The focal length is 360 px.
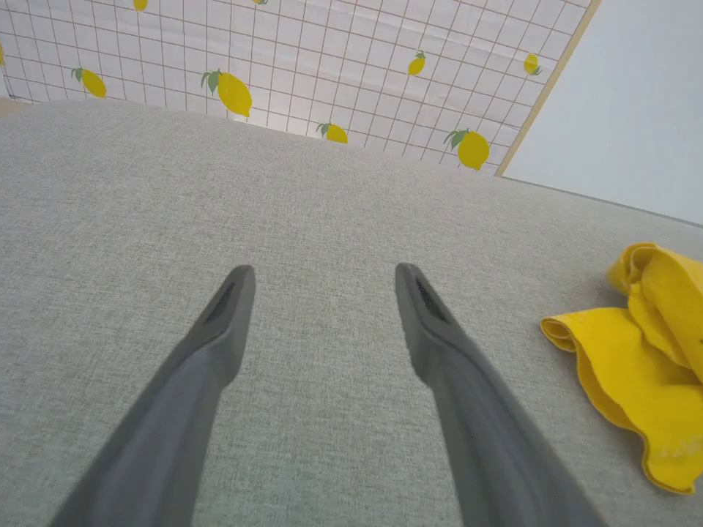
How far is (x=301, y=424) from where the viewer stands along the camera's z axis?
0.156 m

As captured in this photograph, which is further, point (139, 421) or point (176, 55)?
point (176, 55)

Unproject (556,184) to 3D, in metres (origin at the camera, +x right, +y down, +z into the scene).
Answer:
(0.631, -0.245, 1.167)

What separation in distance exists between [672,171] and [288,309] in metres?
1.405

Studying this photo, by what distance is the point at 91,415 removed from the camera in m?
0.135

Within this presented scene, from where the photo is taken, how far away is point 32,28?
2.213ft

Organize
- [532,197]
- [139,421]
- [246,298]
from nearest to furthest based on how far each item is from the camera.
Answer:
[139,421]
[246,298]
[532,197]

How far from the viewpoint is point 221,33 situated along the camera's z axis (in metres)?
0.707

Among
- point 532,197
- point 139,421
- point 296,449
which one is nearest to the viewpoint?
point 139,421

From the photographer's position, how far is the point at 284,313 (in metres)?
0.193

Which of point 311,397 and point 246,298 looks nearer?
point 246,298

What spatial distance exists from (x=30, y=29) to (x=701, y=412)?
1167mm

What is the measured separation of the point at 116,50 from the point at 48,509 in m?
0.923

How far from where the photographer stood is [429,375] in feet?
0.307

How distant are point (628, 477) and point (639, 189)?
1302 mm

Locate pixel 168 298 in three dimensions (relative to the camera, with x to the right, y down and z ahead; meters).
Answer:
(-0.096, 0.019, 0.180)

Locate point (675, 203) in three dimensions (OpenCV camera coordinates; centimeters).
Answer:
(103.2, -19.3, 121.7)

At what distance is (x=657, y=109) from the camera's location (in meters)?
1.008

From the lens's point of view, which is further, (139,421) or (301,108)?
(301,108)

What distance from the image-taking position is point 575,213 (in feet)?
1.268

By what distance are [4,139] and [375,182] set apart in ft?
1.034

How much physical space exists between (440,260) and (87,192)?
0.814ft

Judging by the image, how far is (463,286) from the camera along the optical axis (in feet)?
0.794
